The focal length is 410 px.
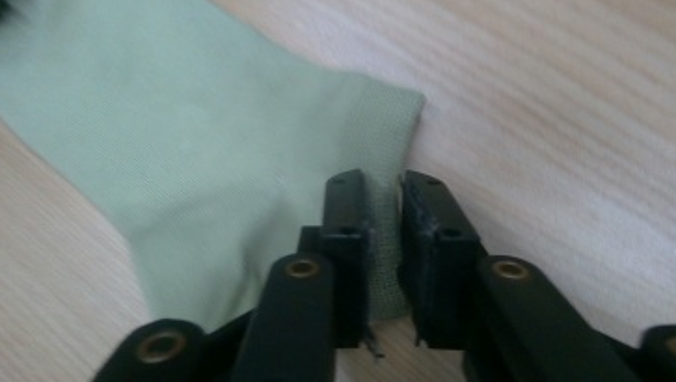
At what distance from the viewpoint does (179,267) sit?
0.336ft

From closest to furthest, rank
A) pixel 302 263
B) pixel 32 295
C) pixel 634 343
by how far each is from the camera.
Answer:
pixel 302 263, pixel 634 343, pixel 32 295

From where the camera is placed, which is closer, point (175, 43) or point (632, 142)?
point (632, 142)

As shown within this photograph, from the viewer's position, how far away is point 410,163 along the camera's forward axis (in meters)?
0.11

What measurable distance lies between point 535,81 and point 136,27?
0.441 feet

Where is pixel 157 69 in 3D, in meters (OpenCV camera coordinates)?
(-0.061, -0.041, 0.137)

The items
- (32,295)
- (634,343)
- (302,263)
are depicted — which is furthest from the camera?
(32,295)

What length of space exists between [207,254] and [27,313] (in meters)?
0.07

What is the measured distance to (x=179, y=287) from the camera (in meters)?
0.10

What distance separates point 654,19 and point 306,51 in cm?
11.0

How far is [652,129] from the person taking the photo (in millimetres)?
116

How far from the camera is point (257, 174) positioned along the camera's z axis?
4.18 inches

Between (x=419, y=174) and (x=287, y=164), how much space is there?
3.4 centimetres

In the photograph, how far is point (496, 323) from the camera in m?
0.06

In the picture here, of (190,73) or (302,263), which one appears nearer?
(302,263)

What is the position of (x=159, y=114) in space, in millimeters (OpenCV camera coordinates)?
(-55, -24, 125)

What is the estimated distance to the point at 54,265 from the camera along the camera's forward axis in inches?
4.99

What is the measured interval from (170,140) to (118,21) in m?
0.06

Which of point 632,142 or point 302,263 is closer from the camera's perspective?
point 302,263

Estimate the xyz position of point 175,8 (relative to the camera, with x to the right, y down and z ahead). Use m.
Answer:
(-0.057, -0.065, 0.142)

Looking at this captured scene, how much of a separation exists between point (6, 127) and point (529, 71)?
0.18 m

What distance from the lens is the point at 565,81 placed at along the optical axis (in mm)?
123

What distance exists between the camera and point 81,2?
0.14 meters
